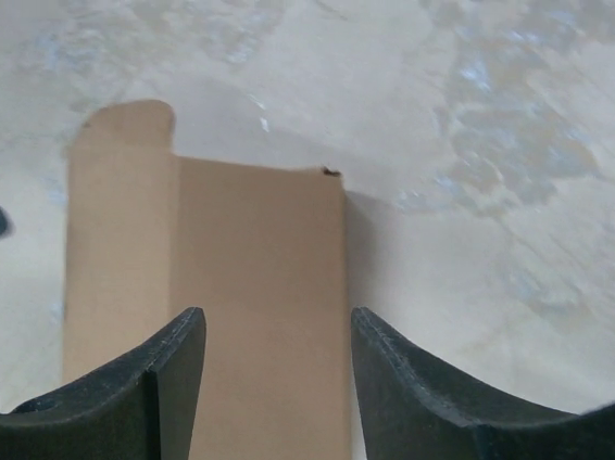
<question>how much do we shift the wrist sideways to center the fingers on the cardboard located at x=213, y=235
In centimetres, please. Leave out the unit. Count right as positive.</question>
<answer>-3.2</answer>
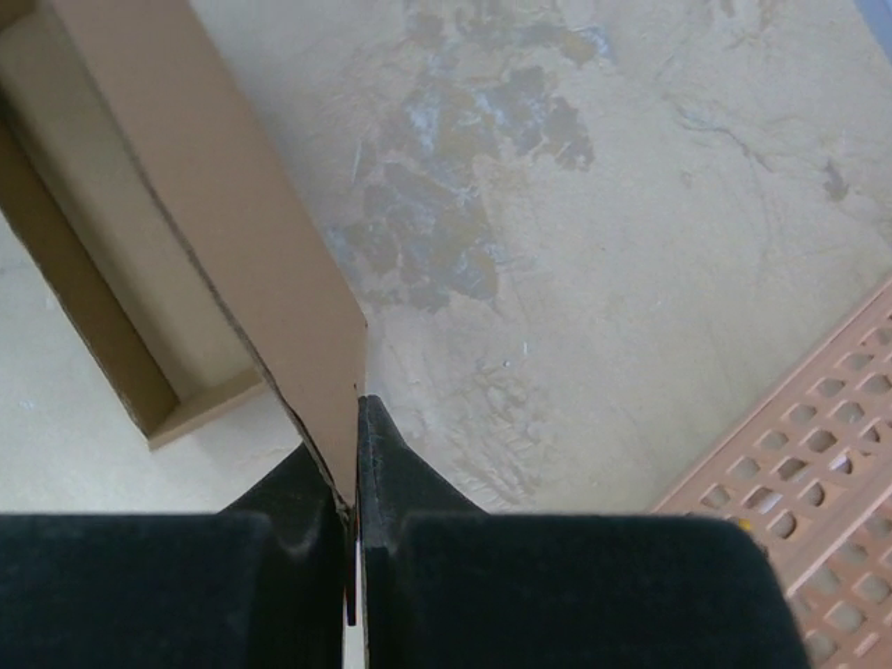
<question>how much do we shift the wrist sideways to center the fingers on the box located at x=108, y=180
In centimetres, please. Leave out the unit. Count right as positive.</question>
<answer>-10.7</answer>
